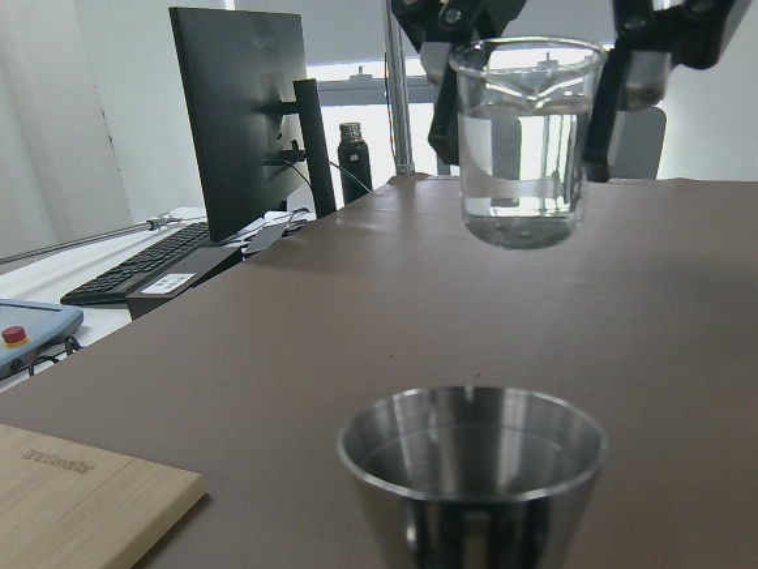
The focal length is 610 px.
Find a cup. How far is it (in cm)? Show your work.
Position in the image: (526, 88)
Edge pixels: (528, 37), (528, 248)
Size in the image = 248 − 37 = 211 px
Actual size ≈ 7.2 cm
Depth = focal length × actual size / size in the image = 610 × 7.2 / 211 = 20.8 cm
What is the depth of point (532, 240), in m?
0.225
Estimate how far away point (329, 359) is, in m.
0.612
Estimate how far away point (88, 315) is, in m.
1.011
